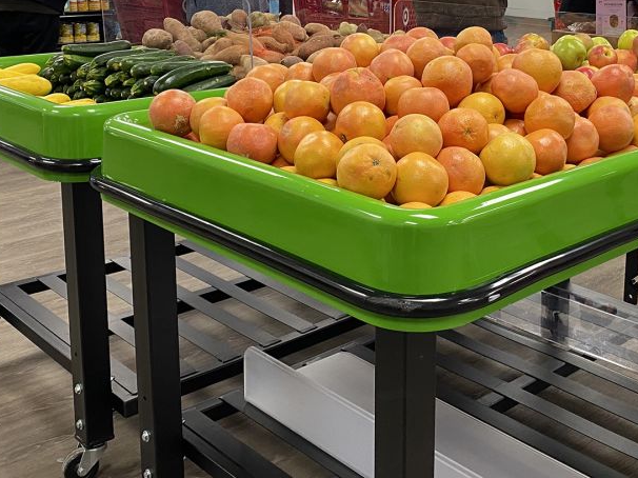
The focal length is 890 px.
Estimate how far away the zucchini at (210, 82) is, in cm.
223.2
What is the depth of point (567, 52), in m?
2.02
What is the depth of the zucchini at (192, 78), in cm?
224.8
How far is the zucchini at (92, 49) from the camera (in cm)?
266.0
